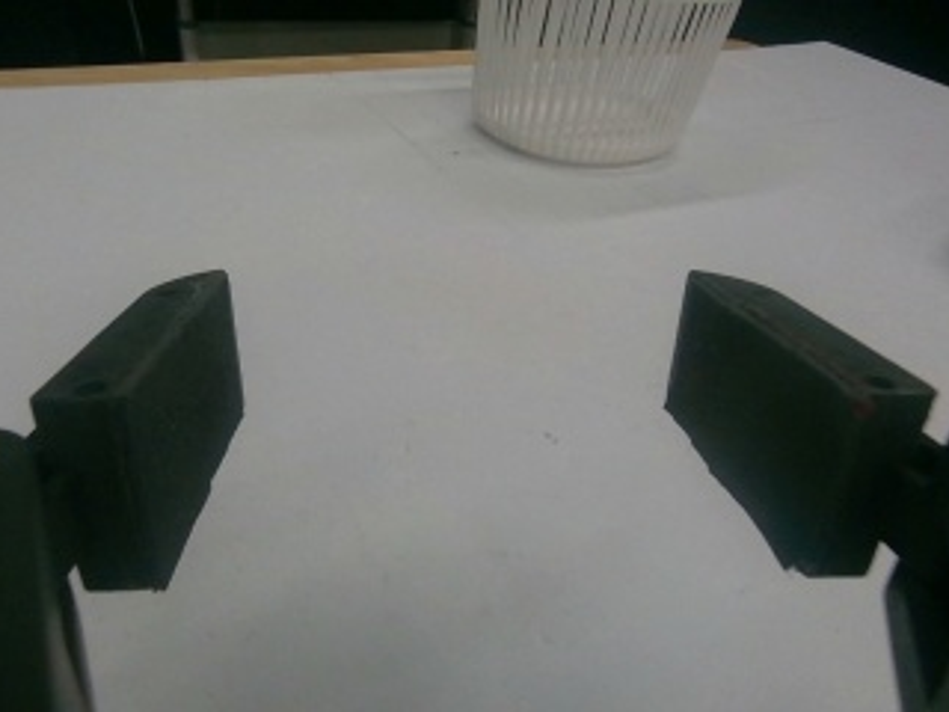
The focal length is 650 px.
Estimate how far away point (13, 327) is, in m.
0.201
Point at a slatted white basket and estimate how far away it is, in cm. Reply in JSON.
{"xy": [591, 66], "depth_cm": 30.6}
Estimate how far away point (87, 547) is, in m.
0.076
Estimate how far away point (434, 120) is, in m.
0.380
